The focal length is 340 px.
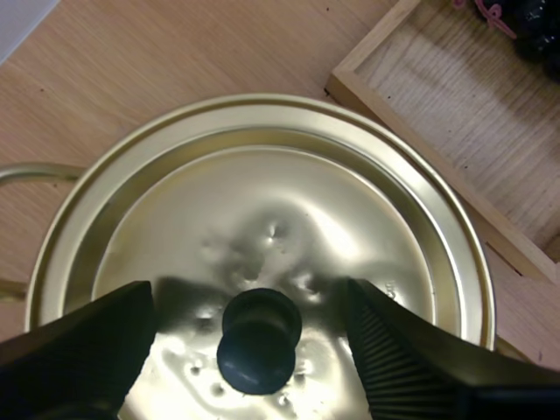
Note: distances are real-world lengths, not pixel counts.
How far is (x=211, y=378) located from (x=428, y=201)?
0.102 m

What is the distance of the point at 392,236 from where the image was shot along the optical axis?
0.415ft

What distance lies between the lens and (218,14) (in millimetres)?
195

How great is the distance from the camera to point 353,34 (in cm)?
19.5

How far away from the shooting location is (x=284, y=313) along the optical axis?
112 mm

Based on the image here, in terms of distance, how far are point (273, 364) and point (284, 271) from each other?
0.034 meters

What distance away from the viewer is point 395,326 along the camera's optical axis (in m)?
0.077

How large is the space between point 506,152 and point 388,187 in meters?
0.108

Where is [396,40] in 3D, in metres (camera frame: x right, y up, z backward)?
(0.061, 0.093, -0.187)

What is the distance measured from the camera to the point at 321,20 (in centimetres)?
19.5

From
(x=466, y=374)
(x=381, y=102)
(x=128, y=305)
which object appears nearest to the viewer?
(x=466, y=374)

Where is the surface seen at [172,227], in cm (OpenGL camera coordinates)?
(-4.2, -0.7, -12.6)

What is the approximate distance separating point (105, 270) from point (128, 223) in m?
0.020

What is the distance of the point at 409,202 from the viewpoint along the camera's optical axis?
125mm

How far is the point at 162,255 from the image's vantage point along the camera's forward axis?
4.95 inches

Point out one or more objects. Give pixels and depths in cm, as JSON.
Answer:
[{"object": "lid", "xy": [290, 201], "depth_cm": 12.5}, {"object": "black knob", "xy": [258, 339], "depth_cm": 9.5}]

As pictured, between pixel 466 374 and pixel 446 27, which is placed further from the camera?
pixel 446 27

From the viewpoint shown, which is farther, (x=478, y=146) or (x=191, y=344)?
(x=478, y=146)
